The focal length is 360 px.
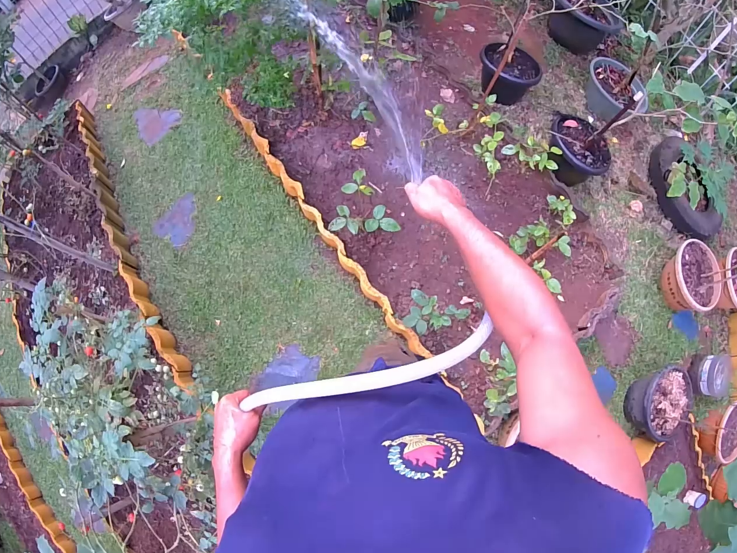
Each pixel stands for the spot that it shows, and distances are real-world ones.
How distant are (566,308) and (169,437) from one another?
1915 mm

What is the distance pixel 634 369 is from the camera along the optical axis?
1475 mm

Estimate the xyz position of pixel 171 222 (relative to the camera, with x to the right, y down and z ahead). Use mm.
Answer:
(-1001, -269, 1610)

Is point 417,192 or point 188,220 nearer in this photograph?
point 417,192

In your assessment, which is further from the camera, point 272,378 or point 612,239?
point 612,239

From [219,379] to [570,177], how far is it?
80.16 inches

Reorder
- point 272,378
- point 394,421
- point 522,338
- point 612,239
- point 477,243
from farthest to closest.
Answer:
point 612,239
point 272,378
point 477,243
point 522,338
point 394,421

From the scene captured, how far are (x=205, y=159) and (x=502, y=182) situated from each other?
59.92 inches

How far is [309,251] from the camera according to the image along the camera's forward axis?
1.582 m

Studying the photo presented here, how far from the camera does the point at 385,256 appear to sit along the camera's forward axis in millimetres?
1516

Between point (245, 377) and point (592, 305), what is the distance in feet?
5.279

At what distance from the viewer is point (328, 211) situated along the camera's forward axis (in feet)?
5.056

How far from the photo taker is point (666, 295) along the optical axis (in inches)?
60.06

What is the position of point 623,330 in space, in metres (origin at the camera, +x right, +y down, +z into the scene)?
(1.365, 0.299, 1.539)

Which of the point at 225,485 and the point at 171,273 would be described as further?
the point at 171,273

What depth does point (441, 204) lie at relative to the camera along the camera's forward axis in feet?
1.748

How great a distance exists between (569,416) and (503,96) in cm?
213.1

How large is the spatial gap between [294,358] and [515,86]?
6.310 ft

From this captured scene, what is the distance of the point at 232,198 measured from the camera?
161.9cm

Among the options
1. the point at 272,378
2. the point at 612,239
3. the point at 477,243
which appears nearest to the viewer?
the point at 477,243

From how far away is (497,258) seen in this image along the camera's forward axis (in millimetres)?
443

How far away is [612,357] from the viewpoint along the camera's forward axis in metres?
1.493

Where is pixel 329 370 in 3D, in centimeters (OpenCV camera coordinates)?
(-16.1, 39.4, 146.5)
